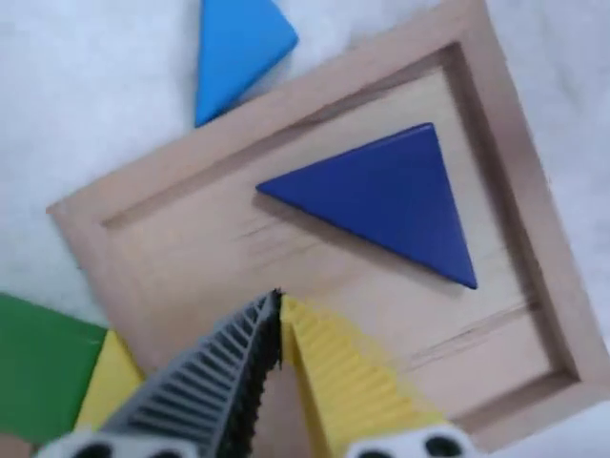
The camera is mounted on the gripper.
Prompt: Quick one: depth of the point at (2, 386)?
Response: That's 11.8 cm.

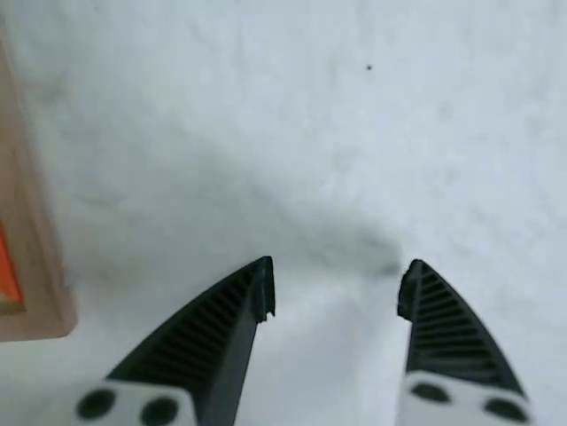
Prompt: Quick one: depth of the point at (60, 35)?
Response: That's 10.5 cm.

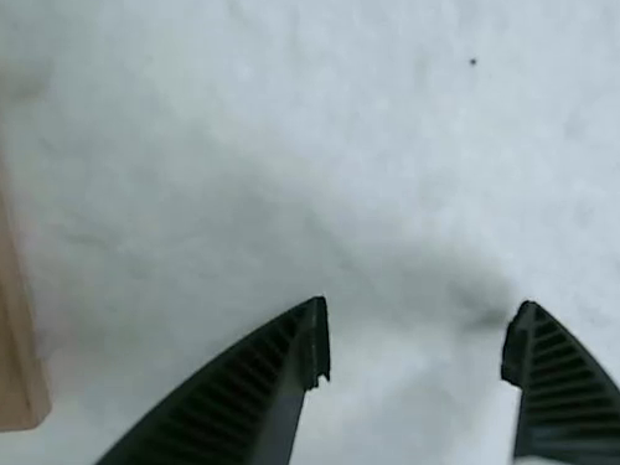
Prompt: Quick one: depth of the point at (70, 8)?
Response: That's 11.0 cm.

